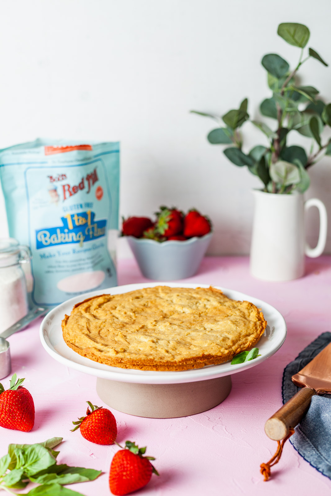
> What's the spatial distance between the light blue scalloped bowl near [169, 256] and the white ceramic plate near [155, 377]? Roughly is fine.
approximately 0.41 m
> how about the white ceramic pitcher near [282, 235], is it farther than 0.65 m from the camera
yes
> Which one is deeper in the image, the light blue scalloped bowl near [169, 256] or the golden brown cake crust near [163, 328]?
the light blue scalloped bowl
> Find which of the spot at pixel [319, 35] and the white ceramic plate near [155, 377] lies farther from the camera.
the spot at pixel [319, 35]
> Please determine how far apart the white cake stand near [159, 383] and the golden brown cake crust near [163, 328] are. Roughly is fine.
approximately 0.09 m
